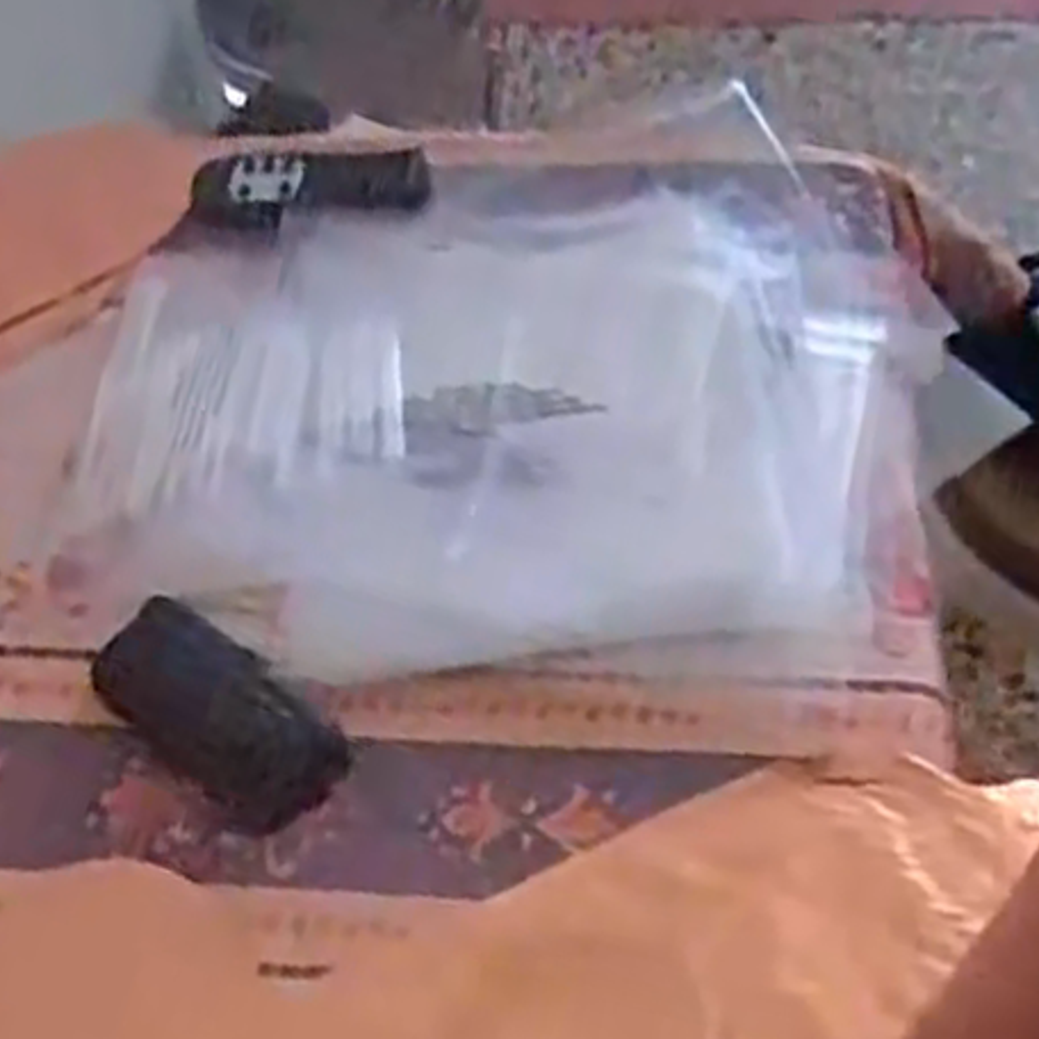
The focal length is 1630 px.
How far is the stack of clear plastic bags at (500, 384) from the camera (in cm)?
71.4
